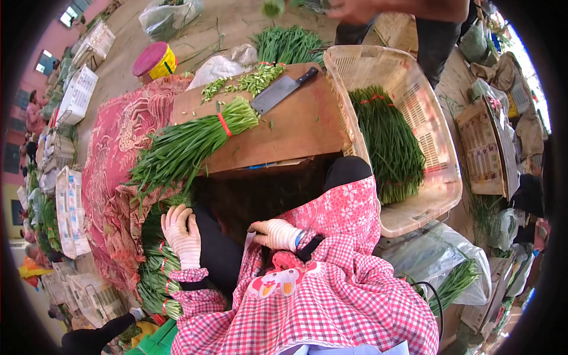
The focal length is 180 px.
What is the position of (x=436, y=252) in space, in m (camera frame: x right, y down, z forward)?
(0.511, 0.237, 0.384)

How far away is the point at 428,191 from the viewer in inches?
26.13

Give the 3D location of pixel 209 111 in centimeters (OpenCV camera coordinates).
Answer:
(-25.8, -25.4, 60.6)

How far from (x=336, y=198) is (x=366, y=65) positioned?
0.65m

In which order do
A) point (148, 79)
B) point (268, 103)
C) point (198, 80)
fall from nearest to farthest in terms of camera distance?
1. point (268, 103)
2. point (198, 80)
3. point (148, 79)

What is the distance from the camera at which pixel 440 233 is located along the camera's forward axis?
457 mm

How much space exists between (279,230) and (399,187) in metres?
0.69

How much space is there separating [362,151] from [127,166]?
0.85 m

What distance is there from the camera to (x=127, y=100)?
0.78 meters

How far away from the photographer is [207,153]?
1.752 ft

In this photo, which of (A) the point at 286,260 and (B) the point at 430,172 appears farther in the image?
(B) the point at 430,172

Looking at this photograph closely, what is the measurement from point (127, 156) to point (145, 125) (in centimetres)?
17.6

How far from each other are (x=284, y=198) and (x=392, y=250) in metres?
0.51

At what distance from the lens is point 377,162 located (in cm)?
69.2

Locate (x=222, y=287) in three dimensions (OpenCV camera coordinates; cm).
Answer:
(-15.8, 29.9, 42.1)

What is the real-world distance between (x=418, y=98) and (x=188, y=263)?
3.459 ft

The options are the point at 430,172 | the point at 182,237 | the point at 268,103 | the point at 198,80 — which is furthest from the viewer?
the point at 198,80

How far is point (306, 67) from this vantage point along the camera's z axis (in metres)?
0.58

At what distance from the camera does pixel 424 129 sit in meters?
0.62

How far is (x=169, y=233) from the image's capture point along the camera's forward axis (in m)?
0.37

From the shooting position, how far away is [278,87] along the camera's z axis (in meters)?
0.57
